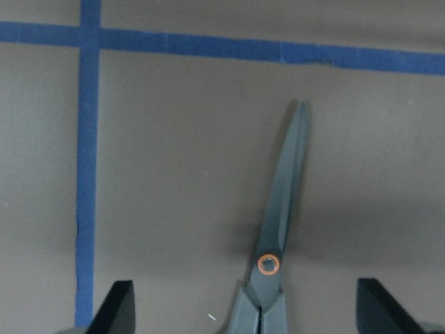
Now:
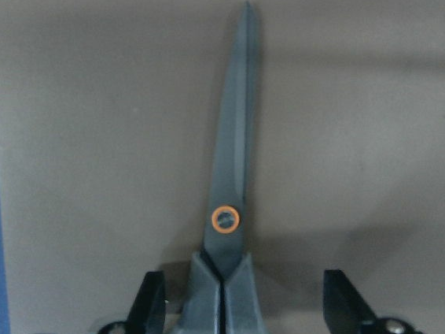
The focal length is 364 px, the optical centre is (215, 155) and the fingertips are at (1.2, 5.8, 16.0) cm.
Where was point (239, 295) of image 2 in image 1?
[273, 322]
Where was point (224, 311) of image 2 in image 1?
[260, 333]
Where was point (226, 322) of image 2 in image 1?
out of view
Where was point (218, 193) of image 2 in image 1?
[264, 244]
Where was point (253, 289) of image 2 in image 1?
[284, 319]
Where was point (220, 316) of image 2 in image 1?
out of view
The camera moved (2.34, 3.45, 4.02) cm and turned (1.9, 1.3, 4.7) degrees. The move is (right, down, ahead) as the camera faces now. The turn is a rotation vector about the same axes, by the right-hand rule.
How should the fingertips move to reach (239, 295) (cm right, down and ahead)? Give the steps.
Match in image 1: (273, 322)
Lens distortion: small
Corrected for the turn = (273, 322) rotated by (-1.9, -1.3, -4.7) degrees = (280, 331)
Disparity in x = 280 - 239 = 41 px
Pixels from centre = 280 - 215 = 65 px
Depth = (focal length * move right - pixels from centre * move ahead) / disparity = (364 * 2.34 - 65 * 4.02) / 41 = (851.76 - 261.3) / 41 = 590.46 / 41 = 14.4 cm
Right of the camera = (x - centre x) * depth / focal length = (239 - 215) * 14.4 / 364 = 0.9 cm
Down from the camera = (y - centre y) * depth / focal length = (295 - 155) * 14.4 / 364 = 5.5 cm
Offset = (right, down, depth) - fingertips = (0.9, 5.5, 14.4) - (1.2, 5.8, 16.0) = (-0.3, -0.3, -1.6) cm
Between the fingers? yes
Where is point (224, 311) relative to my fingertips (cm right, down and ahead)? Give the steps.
Match in image 1: (260, 333)
Lens distortion: small
Corrected for the turn = (260, 333) rotated by (-1.9, -1.3, -4.7) degrees = (267, 344)
Disparity in x = 267 - 224 = 43 px
Pixels from centre = 267 - 215 = 52 px
Depth = (focal length * move right - pixels from centre * move ahead) / disparity = (364 * 2.34 - 52 * 4.02) / 43 = (851.76 - 209.04) / 43 = 642.72 / 43 = 14.9 cm
Right of the camera = (x - centre x) * depth / focal length = (224 - 215) * 14.9 / 364 = 0.4 cm
Down from the camera = (y - centre y) * depth / focal length = (311 - 155) * 14.9 / 364 = 6.4 cm
Offset = (right, down, depth) - fingertips = (0.4, 6.4, 14.9) - (1.2, 5.8, 16.0) = (-0.8, 0.6, -1.1) cm
Between the fingers? yes
